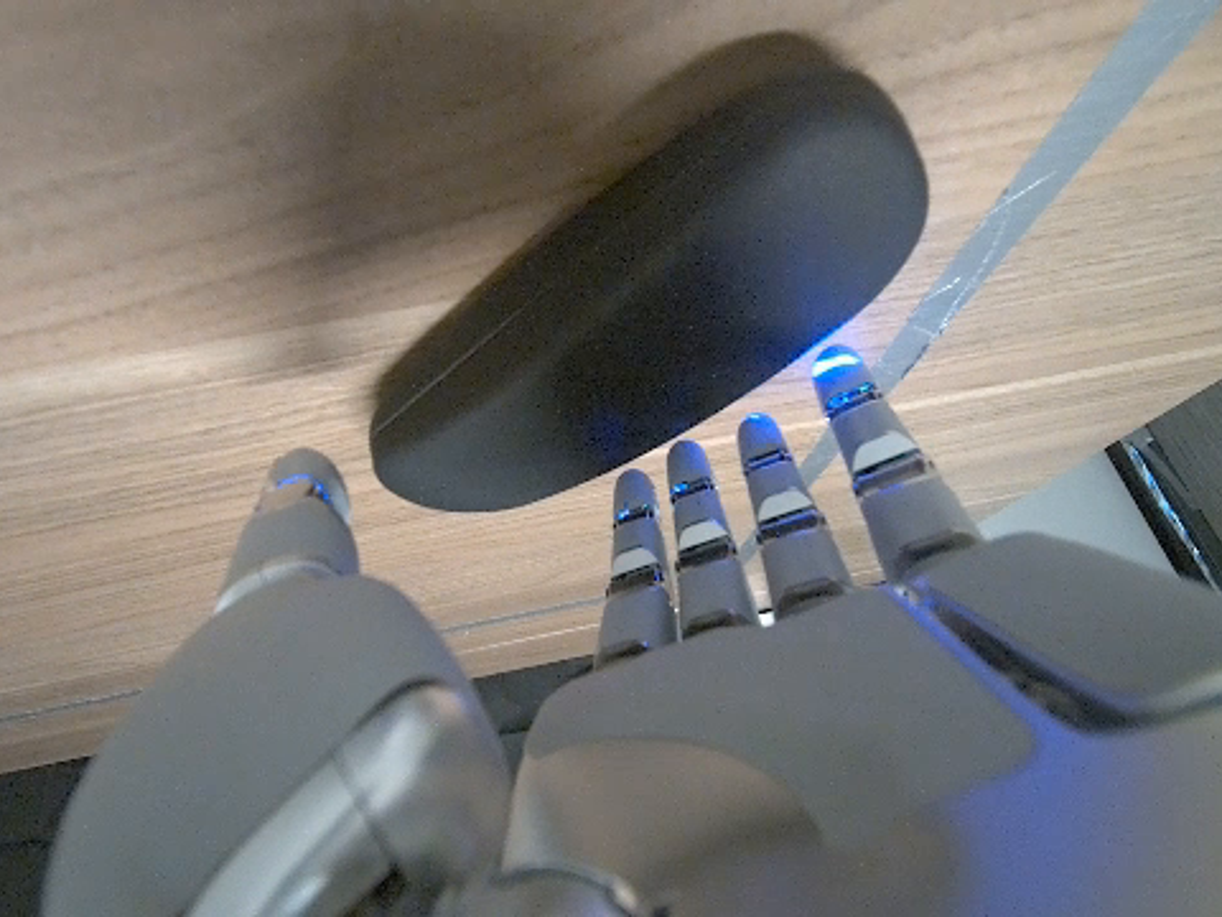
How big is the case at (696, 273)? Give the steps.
Real span ≈ 14.9 cm
Edge pixels: (399, 494), (903, 121)
Span in the image = √((903 − 399)² + (494 − 121)²) = 627 px
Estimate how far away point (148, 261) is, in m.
0.123
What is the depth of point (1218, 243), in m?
0.188
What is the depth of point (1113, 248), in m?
0.179
